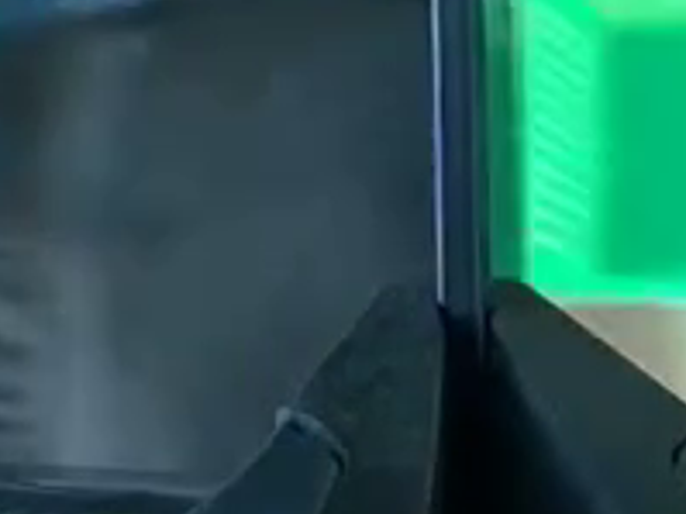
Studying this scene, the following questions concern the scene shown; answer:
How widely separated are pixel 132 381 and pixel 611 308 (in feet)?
0.649

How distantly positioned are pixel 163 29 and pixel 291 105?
0.108ft

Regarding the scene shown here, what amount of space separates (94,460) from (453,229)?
11.6 cm

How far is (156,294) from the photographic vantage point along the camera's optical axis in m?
0.196

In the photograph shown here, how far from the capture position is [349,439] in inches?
2.88

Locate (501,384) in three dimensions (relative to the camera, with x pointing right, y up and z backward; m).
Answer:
(0.012, -0.010, -0.087)

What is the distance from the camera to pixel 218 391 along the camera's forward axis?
0.188 m

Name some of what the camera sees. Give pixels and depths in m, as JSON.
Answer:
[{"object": "black perforated plastic basket", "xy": [8, 132], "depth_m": 0.218}]

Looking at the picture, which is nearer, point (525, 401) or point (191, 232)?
point (525, 401)

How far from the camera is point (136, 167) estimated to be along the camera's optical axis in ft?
0.663

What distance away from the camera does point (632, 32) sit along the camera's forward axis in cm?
36.3

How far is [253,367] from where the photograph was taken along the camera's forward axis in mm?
185

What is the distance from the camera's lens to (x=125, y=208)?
0.202 meters

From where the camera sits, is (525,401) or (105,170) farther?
(105,170)

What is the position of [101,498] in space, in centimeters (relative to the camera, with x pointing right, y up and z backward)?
(-4.0, -4.0, -19.2)

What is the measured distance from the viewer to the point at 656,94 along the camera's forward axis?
357 millimetres

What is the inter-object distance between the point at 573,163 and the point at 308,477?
292 millimetres
